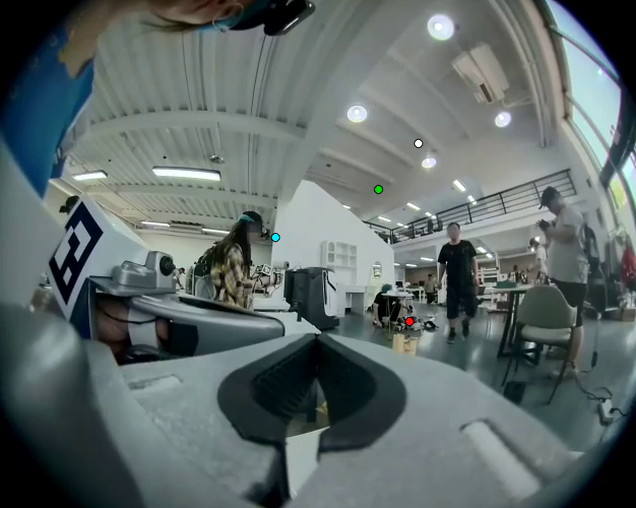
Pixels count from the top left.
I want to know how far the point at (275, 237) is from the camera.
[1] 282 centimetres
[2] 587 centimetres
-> [1]
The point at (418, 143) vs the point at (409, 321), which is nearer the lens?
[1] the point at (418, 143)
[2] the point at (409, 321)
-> [2]
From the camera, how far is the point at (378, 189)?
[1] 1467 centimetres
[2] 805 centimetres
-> [2]
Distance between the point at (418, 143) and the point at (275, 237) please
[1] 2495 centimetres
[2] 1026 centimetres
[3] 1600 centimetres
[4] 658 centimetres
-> [4]
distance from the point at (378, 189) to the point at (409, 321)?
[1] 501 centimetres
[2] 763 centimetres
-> [2]
